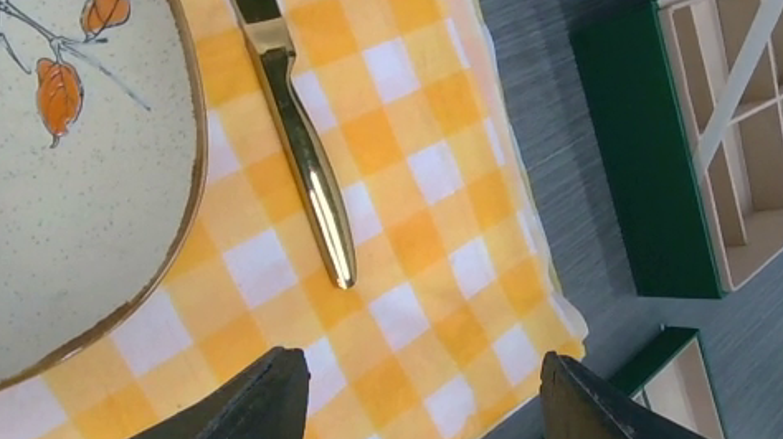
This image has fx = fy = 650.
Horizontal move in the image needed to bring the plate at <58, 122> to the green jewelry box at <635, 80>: right.
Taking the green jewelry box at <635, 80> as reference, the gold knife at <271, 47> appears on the left side in the photo.
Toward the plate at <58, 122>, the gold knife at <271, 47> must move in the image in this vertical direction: down.
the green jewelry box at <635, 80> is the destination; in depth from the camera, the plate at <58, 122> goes farther
